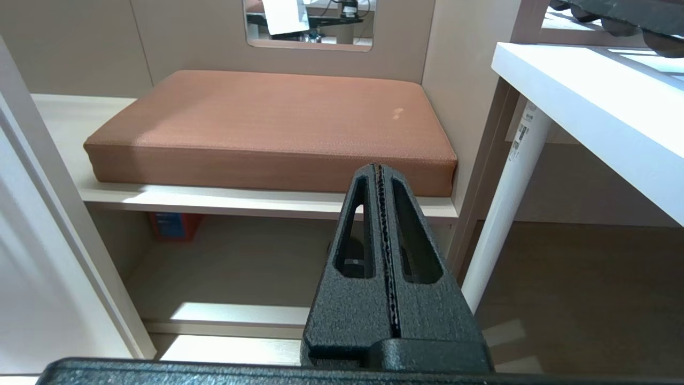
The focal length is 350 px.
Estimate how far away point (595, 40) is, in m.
0.443
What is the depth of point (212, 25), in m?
0.867
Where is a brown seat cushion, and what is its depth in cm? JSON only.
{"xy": [250, 130], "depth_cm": 64.4}
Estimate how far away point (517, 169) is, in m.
0.471
